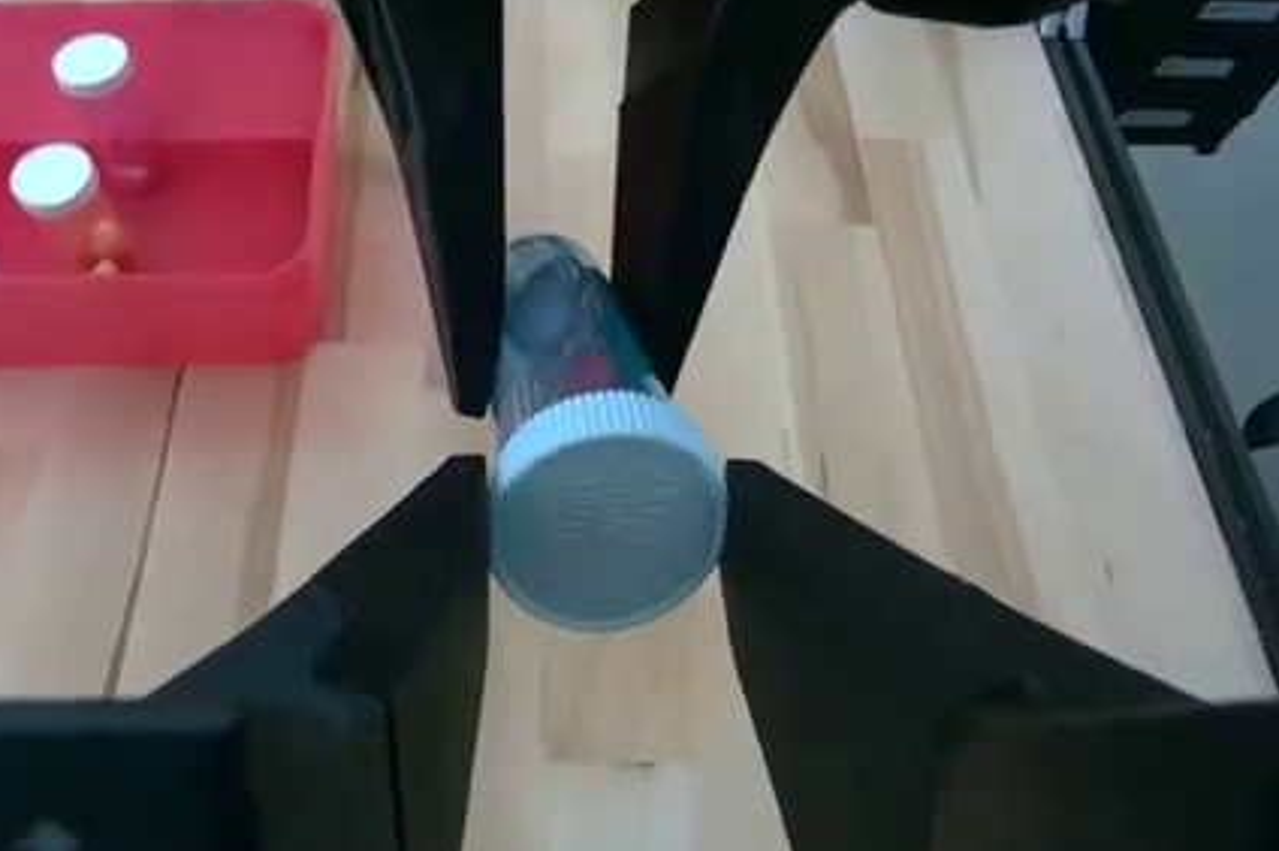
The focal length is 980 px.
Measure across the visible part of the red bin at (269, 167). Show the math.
Real span: about 12.9 cm
Edges: (27, 4), (32, 366)
Span in the image = sqrt((32 - 27)^2 + (366 - 4)^2) = 362 px
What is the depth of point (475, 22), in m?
0.113
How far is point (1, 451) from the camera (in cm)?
33.0
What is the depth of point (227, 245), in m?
0.372
